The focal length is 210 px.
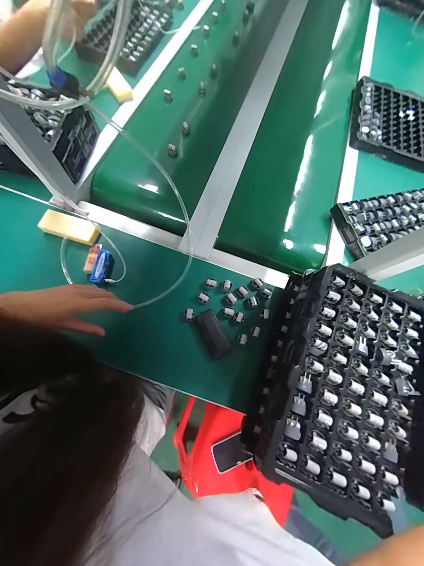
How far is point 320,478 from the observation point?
0.973 ft

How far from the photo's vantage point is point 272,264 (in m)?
0.595

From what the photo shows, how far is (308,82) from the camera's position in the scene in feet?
3.383

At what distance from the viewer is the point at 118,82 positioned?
645 mm

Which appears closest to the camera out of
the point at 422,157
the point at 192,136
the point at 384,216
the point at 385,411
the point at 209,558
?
the point at 209,558

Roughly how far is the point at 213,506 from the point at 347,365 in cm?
27.6

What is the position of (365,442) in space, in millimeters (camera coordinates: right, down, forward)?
(231, 239, 318)

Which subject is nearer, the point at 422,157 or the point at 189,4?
the point at 422,157

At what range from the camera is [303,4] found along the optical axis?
1066mm

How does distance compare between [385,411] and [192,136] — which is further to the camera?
[192,136]

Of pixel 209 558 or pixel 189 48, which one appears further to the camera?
pixel 189 48

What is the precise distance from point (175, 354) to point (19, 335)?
0.266 meters

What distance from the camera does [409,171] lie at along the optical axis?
732 mm

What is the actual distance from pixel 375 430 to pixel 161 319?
1.381ft

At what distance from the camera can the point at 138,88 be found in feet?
2.267

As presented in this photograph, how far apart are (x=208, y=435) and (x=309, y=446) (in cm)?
44.1

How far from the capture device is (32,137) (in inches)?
16.93

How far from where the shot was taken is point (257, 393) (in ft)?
1.382

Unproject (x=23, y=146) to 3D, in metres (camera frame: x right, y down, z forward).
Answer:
(-0.373, -0.269, 0.417)

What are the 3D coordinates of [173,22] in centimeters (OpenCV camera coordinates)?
(-15.4, -105.2, 85.2)

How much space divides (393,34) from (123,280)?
1805 millimetres

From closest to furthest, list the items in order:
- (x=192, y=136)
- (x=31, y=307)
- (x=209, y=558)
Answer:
1. (x=209, y=558)
2. (x=31, y=307)
3. (x=192, y=136)

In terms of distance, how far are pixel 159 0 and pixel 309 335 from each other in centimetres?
142.2
